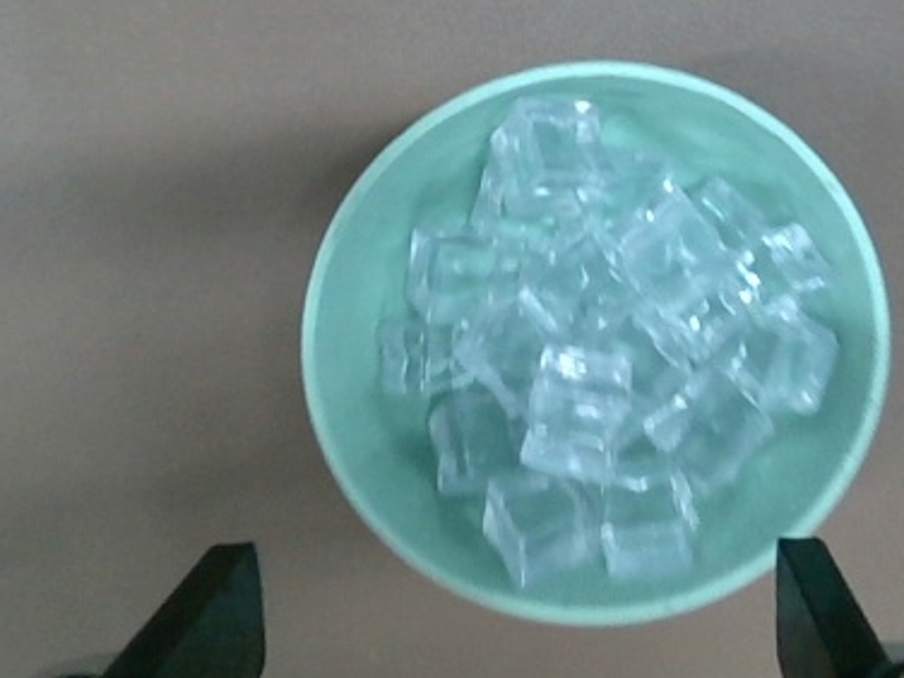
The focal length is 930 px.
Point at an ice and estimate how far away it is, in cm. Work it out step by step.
Position in the image: (539, 520)
Edge pixels: (489, 539), (591, 502)
Apparent span = √((591 - 489)² + (539 - 502)²) = 109 px
Real span ≈ 2.7 cm
Distance = focal length · real span / apparent span = 930 · 2.7 / 109 = 23.0 cm
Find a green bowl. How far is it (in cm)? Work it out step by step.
Position in the image: (705, 126)
Edge pixels: (301, 343), (888, 343)
Apparent span = 888 - 301 = 587 px
Real span ≈ 13.2 cm
Distance = focal length · real span / apparent span = 930 · 13.2 / 587 = 20.9 cm
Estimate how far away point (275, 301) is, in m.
0.260
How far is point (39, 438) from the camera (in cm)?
26.6
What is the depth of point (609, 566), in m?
0.232
